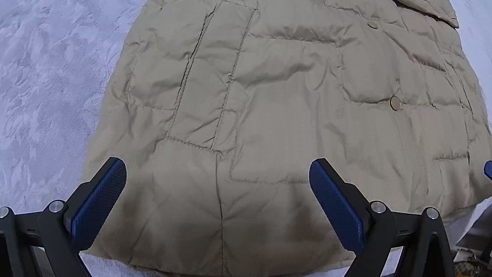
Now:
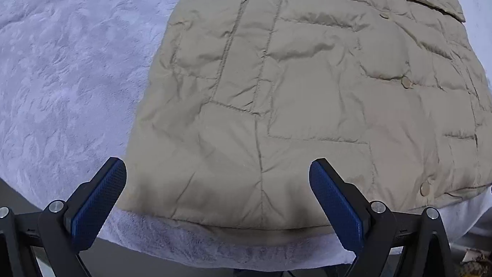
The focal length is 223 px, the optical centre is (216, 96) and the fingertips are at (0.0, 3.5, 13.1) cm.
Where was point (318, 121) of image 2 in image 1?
[290, 160]
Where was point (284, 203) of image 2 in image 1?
[246, 253]
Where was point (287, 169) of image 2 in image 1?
[250, 218]
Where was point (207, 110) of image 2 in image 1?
[163, 148]
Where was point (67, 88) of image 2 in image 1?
[29, 113]
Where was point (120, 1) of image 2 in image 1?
[80, 15]
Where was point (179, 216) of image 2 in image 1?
[136, 262]
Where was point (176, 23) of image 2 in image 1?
[132, 44]
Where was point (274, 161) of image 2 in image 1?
[236, 208]
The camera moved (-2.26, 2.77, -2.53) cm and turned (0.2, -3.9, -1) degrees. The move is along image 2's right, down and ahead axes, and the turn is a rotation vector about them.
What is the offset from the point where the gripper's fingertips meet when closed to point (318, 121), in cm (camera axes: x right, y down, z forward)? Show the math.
In image 1: (290, 160)
Lens distortion: small
Without the rotation = (290, 160) rotated by (-0.2, 3.9, 1) degrees = (306, 164)
Shift in y = 164 - 121 = 43 px
Pixels from centre = 164 - 96 = 68 px
Depth = (focal length * move down - pixels from centre * move ahead) / shift = (223 * 2.77 - 68 * (-2.53)) / 43 = (617.71 - (-172.04)) / 43 = 789.75 / 43 = 18.4 cm
Right of the camera ~ 9.1 cm
Down from the camera ~ 2.3 cm
From the fingertips = (right, down, depth) - fingertips = (9.1, 2.3, 18.4) - (0.0, 3.5, 13.1) = (9.1, -1.2, 5.3) cm
Is that point where the fingertips would close? no
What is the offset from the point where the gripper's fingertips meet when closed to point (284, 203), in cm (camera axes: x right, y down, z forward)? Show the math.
In image 1: (246, 253)
Lens distortion: too large to triangulate
Depth by eye ~ 14.3 cm
Right of the camera ~ 4.9 cm
Down from the camera ~ 7.8 cm
From the fingertips = (right, down, depth) - fingertips = (4.9, 7.8, 14.3) - (0.0, 3.5, 13.1) = (4.9, 4.3, 1.2) cm
Is that point where the fingertips would close? no
